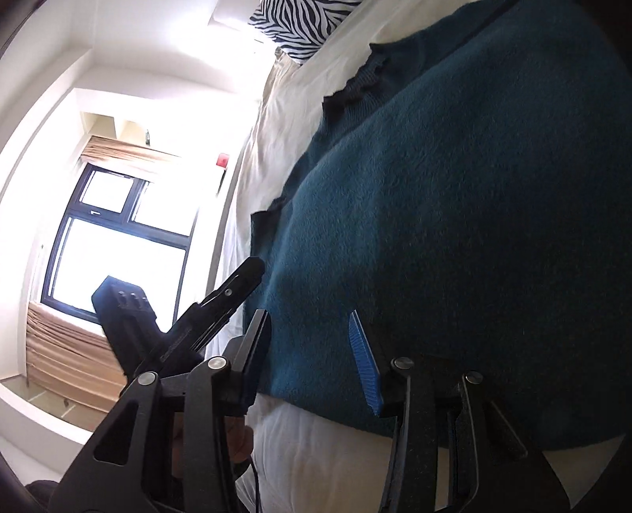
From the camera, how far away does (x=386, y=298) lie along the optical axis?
128 millimetres

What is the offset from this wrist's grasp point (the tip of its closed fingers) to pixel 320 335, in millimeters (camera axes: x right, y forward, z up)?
(4, 45, -23)

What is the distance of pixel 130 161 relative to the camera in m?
2.152

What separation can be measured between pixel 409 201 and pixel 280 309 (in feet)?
0.539

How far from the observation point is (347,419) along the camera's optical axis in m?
0.123

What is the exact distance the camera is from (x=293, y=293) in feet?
0.728

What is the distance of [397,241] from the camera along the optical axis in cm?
13.0

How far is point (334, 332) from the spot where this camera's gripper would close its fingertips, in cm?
3.8

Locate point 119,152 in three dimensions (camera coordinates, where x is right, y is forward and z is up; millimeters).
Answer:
(-2324, 2039, 1222)

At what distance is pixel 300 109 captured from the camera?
1.486 feet

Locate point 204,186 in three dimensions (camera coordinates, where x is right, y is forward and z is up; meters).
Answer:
(-1.305, 2.657, 0.818)

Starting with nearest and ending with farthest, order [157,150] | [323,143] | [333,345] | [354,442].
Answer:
1. [354,442]
2. [333,345]
3. [323,143]
4. [157,150]

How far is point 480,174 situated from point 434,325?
73 mm

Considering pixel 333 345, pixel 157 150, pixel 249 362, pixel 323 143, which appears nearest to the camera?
pixel 249 362

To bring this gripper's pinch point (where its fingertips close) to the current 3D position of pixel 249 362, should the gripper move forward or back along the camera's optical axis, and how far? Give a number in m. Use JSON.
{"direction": "back", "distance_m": 0.047}

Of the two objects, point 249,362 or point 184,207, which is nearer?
point 249,362

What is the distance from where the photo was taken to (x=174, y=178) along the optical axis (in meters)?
2.498

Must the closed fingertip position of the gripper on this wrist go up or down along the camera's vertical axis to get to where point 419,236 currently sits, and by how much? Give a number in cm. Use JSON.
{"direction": "up", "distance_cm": 4.6}

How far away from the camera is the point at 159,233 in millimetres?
2390

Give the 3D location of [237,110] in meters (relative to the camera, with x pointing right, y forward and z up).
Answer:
(-0.803, 2.190, 1.546)

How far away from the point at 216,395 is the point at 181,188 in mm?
3133

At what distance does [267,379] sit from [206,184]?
9.340ft

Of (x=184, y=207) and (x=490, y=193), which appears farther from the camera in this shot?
(x=184, y=207)

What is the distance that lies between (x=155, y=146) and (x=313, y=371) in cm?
313.1

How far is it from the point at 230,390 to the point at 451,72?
208 millimetres

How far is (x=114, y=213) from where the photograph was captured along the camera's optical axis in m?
2.145

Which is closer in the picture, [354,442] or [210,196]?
[354,442]
